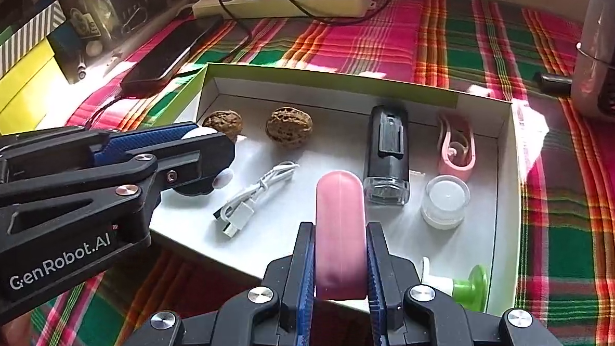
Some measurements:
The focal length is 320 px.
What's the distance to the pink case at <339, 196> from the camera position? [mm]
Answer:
115
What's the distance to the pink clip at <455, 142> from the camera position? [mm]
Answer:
192
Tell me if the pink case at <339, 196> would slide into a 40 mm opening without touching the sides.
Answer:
yes
